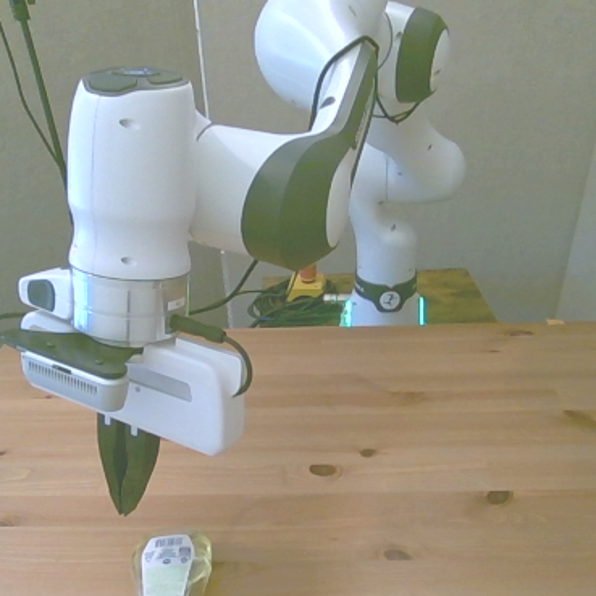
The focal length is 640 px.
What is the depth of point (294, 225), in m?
0.452
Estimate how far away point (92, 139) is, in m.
0.395
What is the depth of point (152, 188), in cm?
40.8
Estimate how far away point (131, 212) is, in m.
0.410
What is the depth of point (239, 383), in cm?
45.4
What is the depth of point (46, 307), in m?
0.475
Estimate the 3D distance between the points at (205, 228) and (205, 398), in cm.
13.3
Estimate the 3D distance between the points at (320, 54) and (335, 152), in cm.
15.0
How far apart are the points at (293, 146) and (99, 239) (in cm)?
15.2
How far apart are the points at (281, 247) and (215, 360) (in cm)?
9.6
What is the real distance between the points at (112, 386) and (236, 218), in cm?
16.0
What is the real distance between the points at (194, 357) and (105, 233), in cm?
10.1
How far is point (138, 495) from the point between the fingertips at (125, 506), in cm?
1.7
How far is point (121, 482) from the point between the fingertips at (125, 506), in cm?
3.6
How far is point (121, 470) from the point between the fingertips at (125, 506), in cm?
4.7
